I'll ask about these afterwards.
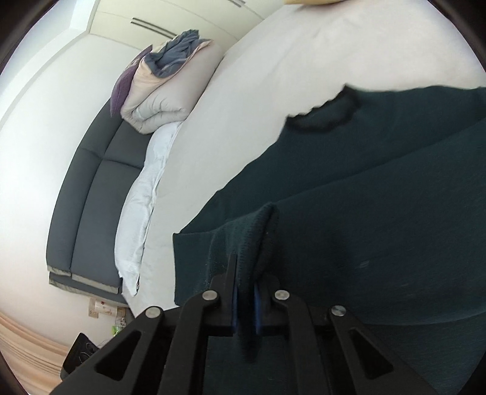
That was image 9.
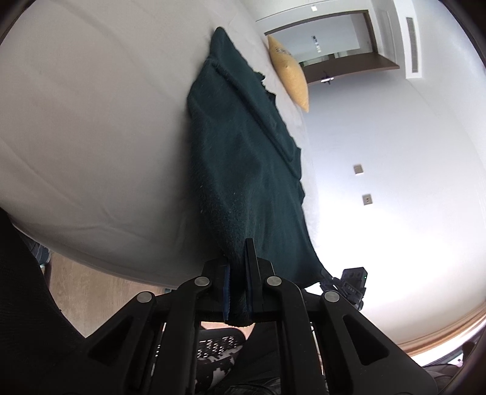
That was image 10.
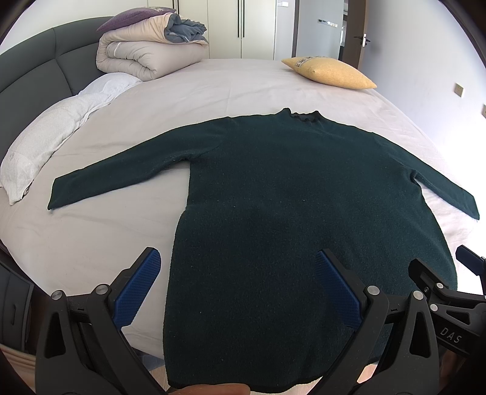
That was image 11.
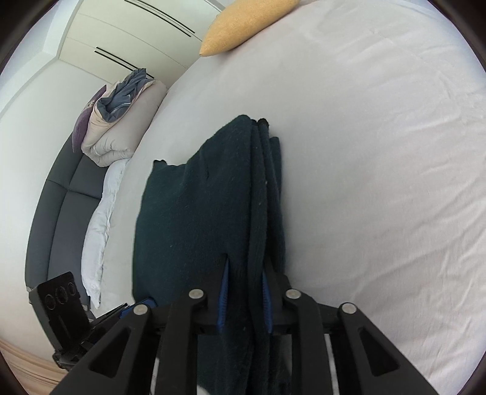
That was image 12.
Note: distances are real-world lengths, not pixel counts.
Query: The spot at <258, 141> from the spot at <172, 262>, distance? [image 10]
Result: Somewhere around 24.8 cm.
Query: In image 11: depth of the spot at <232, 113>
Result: 46.2 cm from the camera.
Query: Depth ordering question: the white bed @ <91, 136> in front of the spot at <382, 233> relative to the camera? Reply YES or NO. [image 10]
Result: YES
